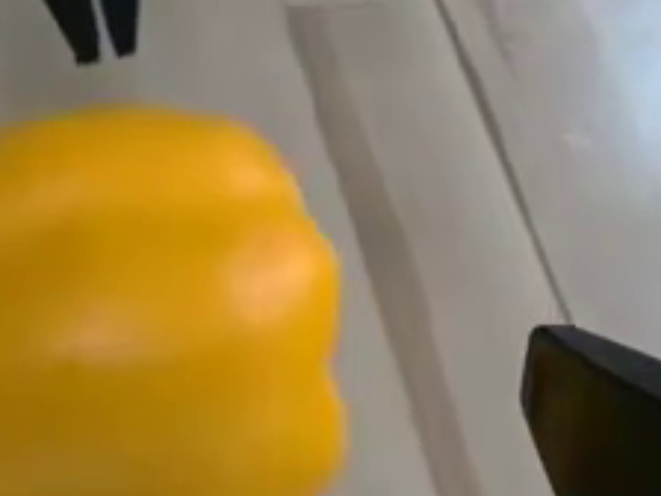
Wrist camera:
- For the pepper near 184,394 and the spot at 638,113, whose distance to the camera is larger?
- the spot at 638,113
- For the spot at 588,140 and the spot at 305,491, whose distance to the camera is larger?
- the spot at 588,140
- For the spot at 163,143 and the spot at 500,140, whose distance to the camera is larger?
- the spot at 500,140
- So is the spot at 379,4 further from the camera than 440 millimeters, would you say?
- no
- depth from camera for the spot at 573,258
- 246 millimeters
